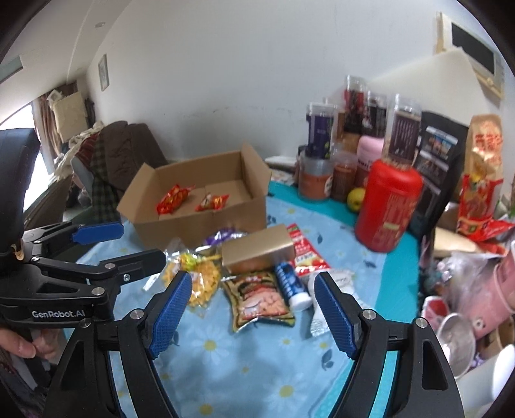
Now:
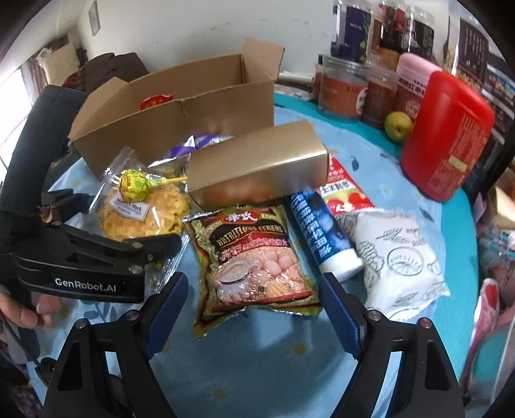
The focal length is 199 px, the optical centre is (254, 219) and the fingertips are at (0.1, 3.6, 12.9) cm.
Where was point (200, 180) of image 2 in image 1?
[229, 260]
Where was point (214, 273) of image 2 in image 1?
[241, 305]
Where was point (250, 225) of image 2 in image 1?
[257, 282]
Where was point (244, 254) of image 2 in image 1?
[255, 295]
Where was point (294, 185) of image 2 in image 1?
[276, 261]
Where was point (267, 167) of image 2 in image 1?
[263, 253]
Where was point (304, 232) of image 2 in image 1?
[281, 284]
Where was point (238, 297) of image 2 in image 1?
[254, 313]
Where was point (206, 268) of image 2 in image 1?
[236, 303]
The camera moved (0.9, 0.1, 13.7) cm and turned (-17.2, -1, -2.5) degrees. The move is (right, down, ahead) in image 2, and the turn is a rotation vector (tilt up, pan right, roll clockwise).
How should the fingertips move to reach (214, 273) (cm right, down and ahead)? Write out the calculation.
In image 1: (241, 305)
Lens distortion: too large to triangulate
Depth by eye: about 11.2 cm
Right of the camera: about -2.3 cm
Down from the camera: about 3.2 cm
From the fingertips = (right, down, depth) - fingertips = (-2.3, 3.2, 11.2) - (0.1, 3.6, 12.9) = (-2.4, -0.4, -1.7) cm
Between the fingers? maybe
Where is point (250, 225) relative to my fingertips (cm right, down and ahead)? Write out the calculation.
In image 1: (257, 282)
Lens distortion: small
With the camera's turn undone = (257, 282) rotated by (17.2, 1, 2.5) degrees = (259, 220)
Parallax in x = 259 - 250 = 9 px, too small to triangulate
Depth by eye: about 13.0 cm
Right of the camera = (x - centre x) * depth / focal length = (250 - 254) * 13.0 / 199 = -0.3 cm
Down from the camera = (y - centre y) * depth / focal length = (225 - 219) * 13.0 / 199 = 0.4 cm
From the fingertips = (right, down, depth) - fingertips = (-0.3, 0.4, 13.0) - (0.1, 3.6, 12.9) = (-0.4, -3.2, 0.1) cm
Between the fingers? no
